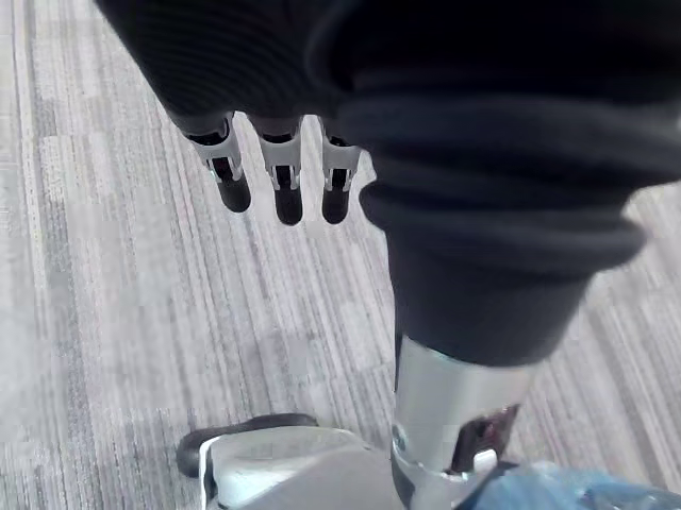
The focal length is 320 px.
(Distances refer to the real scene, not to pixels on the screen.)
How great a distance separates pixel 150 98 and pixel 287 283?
0.385m

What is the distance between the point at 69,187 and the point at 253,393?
1.333ft

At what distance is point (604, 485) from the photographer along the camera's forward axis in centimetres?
28.6

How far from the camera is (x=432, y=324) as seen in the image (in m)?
0.064

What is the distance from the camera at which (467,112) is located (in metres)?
0.045

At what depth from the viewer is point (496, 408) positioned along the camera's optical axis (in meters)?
0.076

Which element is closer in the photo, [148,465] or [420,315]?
[420,315]

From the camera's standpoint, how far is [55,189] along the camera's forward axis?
0.470 meters

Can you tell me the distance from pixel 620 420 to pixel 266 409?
62.6 cm

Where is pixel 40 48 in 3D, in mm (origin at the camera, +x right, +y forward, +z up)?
(-506, 514, 353)

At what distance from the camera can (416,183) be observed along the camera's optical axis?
55 mm

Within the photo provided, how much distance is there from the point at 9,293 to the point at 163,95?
54.5 centimetres

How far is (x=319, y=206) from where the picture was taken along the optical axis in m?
0.555

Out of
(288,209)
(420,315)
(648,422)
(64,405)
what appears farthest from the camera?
(648,422)

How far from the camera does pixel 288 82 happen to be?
0.063m

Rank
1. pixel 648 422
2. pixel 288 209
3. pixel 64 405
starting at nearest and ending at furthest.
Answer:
1. pixel 288 209
2. pixel 64 405
3. pixel 648 422

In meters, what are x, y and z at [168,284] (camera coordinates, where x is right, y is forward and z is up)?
(-0.266, 0.472, -0.030)

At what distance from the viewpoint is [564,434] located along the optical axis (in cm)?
54.8

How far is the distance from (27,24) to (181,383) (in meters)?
0.645

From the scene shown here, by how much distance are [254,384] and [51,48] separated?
0.636 meters

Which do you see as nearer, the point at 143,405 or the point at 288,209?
the point at 288,209

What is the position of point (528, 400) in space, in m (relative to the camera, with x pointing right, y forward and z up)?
(0.300, 0.547, -0.230)
